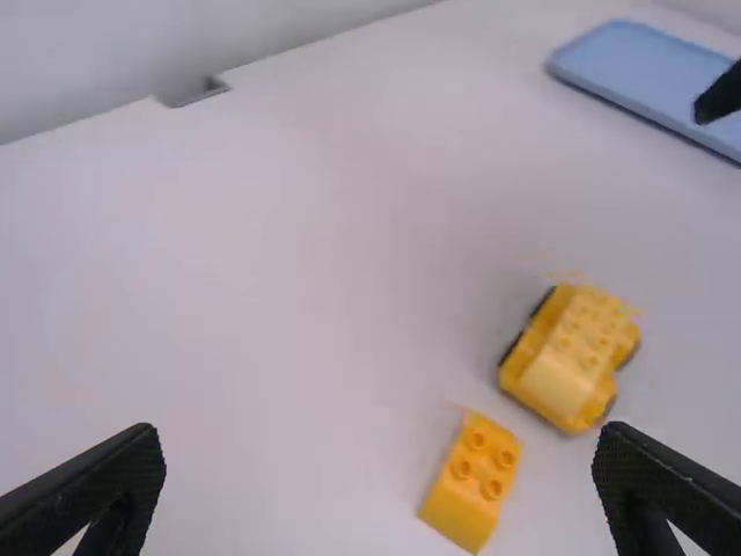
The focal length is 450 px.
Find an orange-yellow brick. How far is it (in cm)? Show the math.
Location: (461, 506)
Edges: (442, 467), (504, 497)
Size in pixels = sqrt((504 - 442)^2 + (497 - 467)^2) = 69 px
Physical size ≈ 3.1 cm
Distance = focal length * physical size / size in pixels = 450 * 3.1 / 69 = 20.2 cm
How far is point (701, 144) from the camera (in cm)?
48.8
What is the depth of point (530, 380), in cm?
24.3
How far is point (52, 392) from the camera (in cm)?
23.2
